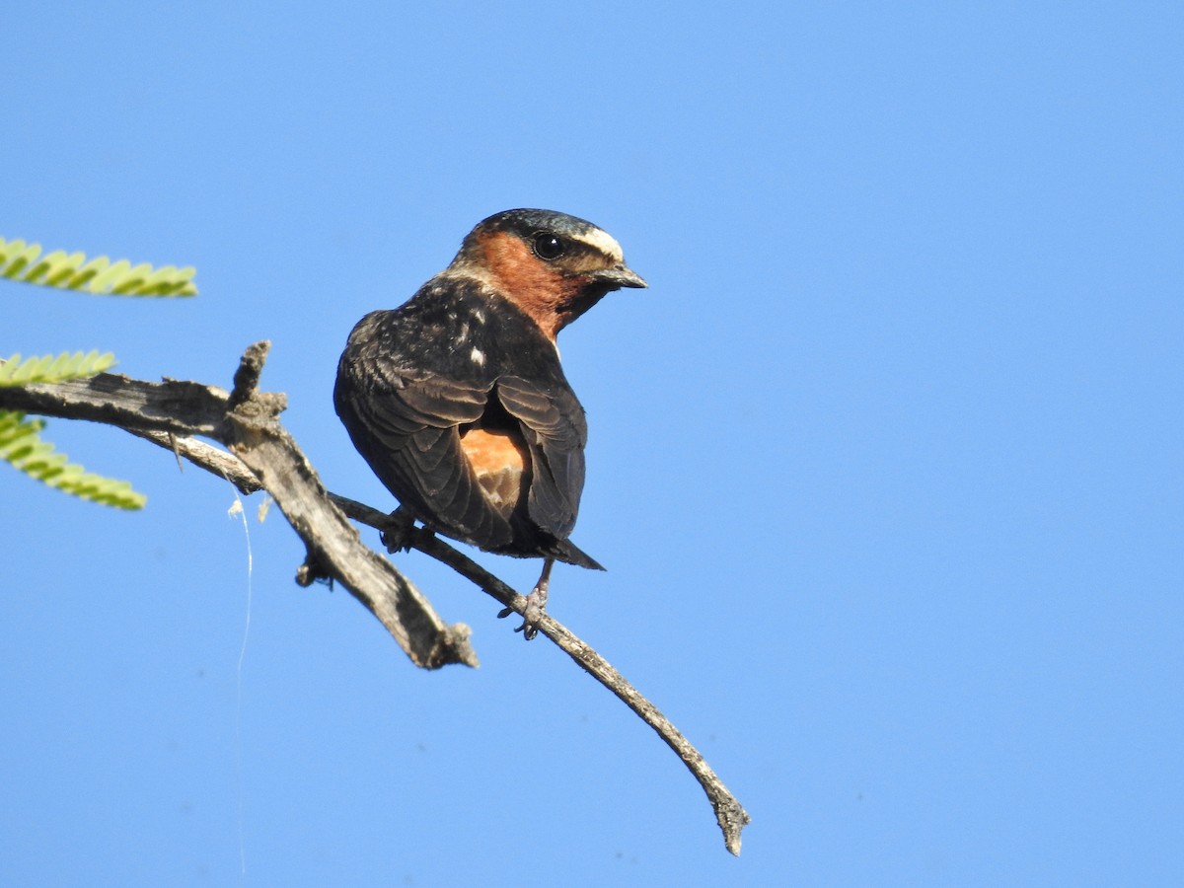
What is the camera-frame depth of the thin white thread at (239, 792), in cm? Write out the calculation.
Edges: (241, 497), (246, 882)
True size across the view ≈ 5.7 cm
Size in pixels = √((246 − 241)² + (882 − 497)²) = 385 px
Focal length ≈ 25540 px
Distance = focal length × true size / size in pixels = 25540 × 5.7 / 385 = 378.1 cm
